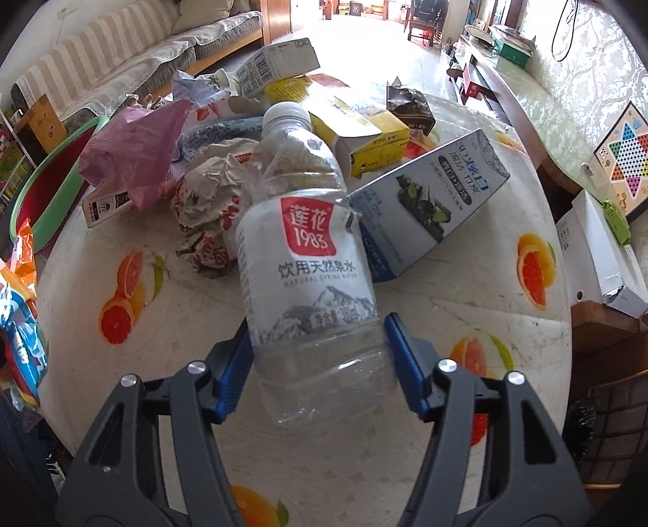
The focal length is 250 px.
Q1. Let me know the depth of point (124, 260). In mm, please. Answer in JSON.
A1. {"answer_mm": 154}

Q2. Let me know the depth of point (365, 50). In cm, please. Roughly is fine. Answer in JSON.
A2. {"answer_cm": 156}

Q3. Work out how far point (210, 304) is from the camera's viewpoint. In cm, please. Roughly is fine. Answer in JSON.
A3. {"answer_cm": 14}

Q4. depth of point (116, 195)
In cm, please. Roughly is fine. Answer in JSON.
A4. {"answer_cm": 14}

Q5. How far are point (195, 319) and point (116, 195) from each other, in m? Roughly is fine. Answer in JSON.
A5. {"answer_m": 0.12}

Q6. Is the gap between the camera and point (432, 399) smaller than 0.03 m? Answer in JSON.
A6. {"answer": false}

